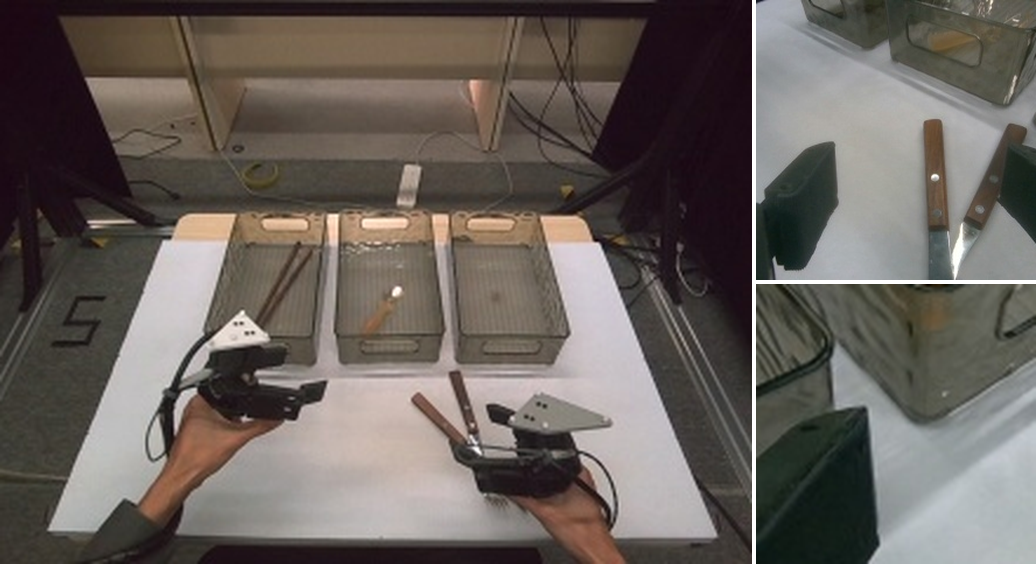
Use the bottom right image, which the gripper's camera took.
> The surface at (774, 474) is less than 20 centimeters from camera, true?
yes
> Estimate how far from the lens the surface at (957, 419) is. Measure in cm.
24.7 centimeters
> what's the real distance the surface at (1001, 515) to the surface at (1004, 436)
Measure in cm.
3.6 centimeters
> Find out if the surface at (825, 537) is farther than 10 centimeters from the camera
no
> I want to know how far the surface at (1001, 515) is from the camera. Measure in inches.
8.8 inches
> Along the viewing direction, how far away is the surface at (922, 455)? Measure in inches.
9.4 inches
